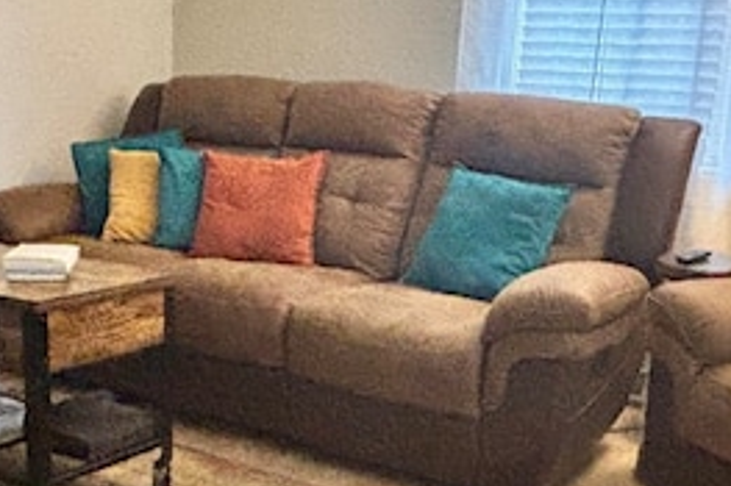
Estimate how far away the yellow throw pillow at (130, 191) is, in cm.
372.9
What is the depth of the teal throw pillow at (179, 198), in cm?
368.6
